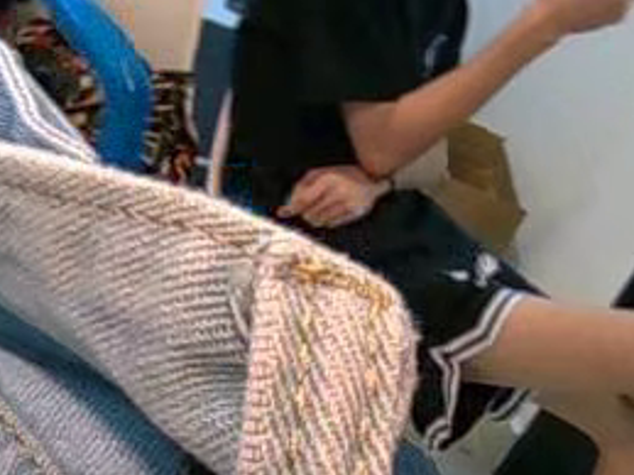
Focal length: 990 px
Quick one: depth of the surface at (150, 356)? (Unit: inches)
3.3 inches
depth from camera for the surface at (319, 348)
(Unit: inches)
2.9 inches
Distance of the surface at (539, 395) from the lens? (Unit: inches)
44.1 inches
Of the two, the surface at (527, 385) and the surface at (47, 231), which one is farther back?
the surface at (527, 385)
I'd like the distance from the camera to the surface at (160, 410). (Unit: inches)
3.3 inches
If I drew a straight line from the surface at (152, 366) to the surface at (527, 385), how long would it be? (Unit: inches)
41.4 inches
